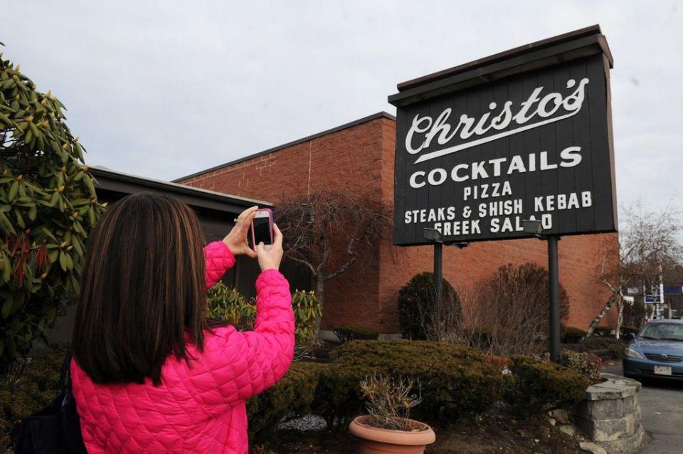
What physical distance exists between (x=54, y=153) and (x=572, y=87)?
291 inches

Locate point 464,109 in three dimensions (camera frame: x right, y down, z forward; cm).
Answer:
(224, -214, 948)

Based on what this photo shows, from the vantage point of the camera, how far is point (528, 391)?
5812 millimetres

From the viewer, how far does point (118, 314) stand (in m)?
1.41

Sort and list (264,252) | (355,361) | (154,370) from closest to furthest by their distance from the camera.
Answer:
(154,370), (264,252), (355,361)

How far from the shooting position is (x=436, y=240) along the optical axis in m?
9.37

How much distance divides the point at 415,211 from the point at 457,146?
141 cm

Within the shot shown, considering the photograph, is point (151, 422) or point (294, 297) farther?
point (294, 297)

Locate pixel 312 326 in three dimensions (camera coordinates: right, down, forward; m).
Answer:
(-0.46, 1.59, 8.38)

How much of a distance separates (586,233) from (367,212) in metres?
5.61

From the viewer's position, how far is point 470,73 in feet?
30.1

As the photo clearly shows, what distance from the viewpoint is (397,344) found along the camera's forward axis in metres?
5.70

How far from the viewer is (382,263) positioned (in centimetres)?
1272

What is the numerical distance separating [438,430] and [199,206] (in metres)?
7.68

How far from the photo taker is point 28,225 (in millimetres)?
3902

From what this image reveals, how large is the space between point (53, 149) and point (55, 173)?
188 mm

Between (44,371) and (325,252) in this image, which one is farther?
(325,252)

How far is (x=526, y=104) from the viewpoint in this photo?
28.6 feet

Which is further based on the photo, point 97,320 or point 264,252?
point 264,252

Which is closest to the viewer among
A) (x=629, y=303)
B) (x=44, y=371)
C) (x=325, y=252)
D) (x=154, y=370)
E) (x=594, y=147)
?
(x=154, y=370)

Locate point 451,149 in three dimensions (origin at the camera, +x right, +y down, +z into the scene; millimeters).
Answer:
(1993, -1399, 9461)

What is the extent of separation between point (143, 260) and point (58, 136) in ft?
10.6

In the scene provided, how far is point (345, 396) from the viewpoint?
191 inches
